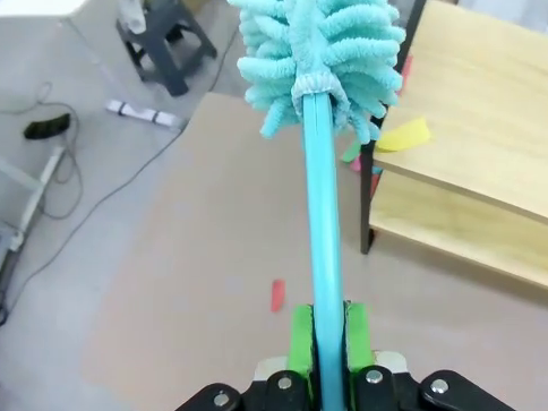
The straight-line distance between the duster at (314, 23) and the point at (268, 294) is 0.551 m.
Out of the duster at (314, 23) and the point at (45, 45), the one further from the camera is the point at (45, 45).
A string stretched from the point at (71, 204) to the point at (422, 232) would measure 1.833 m.
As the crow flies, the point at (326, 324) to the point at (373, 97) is 0.081 m.
